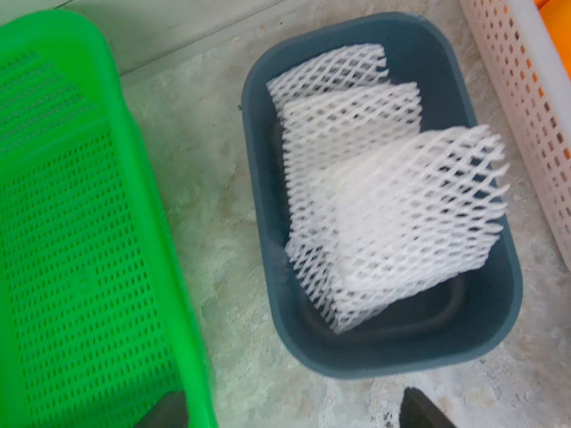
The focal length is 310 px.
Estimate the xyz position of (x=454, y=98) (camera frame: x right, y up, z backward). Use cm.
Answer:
(12.2, 7.8, -22.3)

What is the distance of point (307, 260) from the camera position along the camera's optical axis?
0.780 feet

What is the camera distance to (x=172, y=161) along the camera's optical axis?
0.32 meters

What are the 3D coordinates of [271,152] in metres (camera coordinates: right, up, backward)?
(-0.012, 0.050, -0.274)

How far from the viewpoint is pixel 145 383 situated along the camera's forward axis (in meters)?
0.28

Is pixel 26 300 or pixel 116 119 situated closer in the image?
pixel 116 119

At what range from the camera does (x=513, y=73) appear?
0.757 feet

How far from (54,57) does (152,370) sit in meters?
0.27

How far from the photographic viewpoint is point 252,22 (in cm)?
34.9

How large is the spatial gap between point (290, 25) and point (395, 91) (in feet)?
0.55

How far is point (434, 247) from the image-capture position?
19.8 cm

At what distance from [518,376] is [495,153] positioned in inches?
6.66

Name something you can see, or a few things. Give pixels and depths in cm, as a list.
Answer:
- dark blue tub (391, 361): 19.9 cm

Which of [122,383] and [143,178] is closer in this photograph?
[143,178]

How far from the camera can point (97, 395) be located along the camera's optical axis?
0.29m

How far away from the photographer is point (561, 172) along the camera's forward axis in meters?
0.20

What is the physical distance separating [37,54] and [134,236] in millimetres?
165

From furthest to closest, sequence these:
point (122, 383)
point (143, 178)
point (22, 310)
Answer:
point (22, 310), point (122, 383), point (143, 178)
